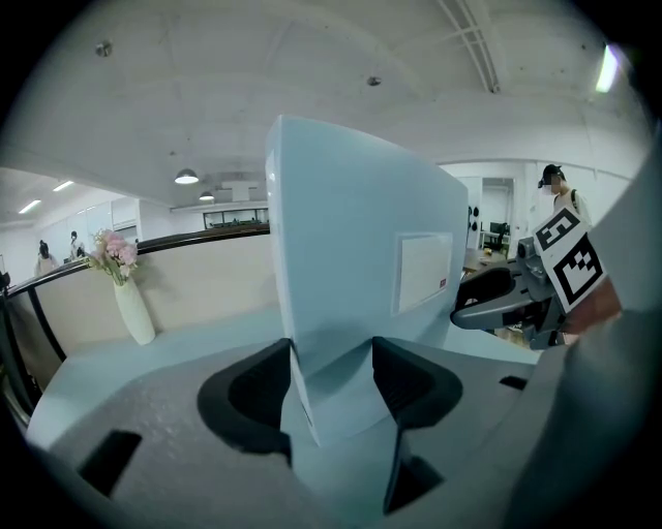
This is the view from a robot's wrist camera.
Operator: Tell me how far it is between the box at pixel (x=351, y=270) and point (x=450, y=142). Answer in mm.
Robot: 3590
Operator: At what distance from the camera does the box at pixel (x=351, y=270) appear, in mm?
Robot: 80
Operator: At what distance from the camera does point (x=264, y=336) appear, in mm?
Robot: 356
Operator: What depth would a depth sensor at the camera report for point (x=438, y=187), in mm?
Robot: 102
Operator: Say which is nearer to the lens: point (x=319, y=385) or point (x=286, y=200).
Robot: point (x=286, y=200)
